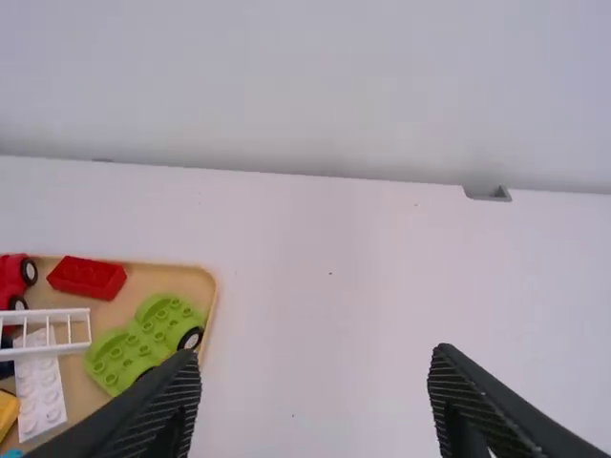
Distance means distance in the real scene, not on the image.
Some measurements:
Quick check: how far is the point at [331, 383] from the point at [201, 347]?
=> Around 12.2 centimeters, point to point.
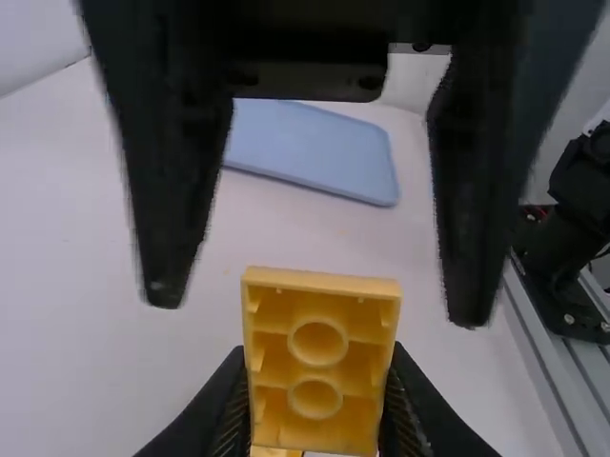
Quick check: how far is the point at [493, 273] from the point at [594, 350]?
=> Around 43.6 centimeters, point to point.
